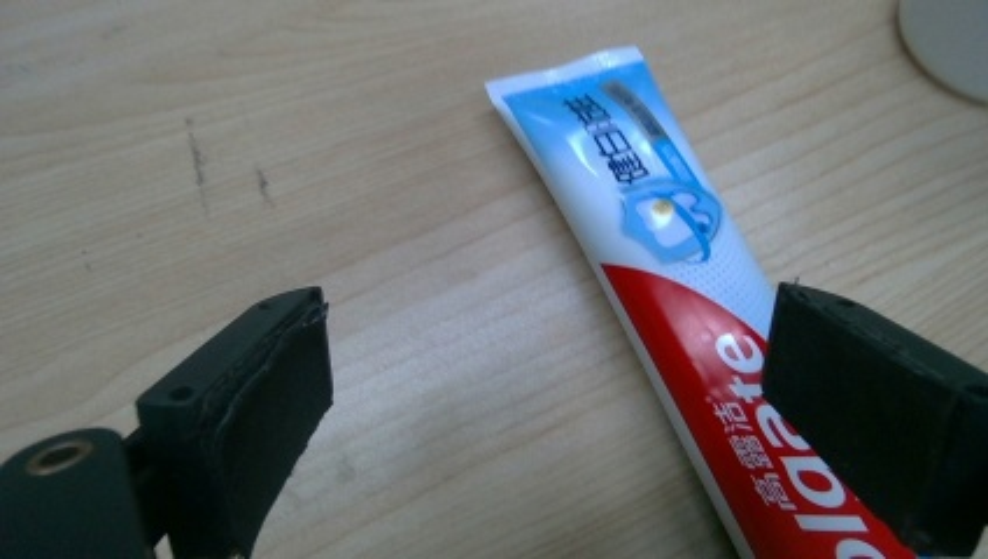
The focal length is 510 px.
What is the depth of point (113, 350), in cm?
16.1
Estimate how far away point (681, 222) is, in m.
0.141
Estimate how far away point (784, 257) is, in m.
0.162
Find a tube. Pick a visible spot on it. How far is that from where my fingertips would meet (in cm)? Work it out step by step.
Where the fingertips would meet: pixel (537, 313), depth ~ 11.4 cm
Tube: pixel (586, 110), depth ~ 16.6 cm
Ahead = object depth - fingertip depth = 16.6 - 11.4 = 5.2 cm
Right of the fingertips ~ 2.0 cm
Down from the fingertips ~ -6.3 cm
Total distance = sqrt(ahead**2 + right**2 + down**2) = sqrt(5.2**2 + 2.0**2 + (-6.3)**2) = 8.4 cm
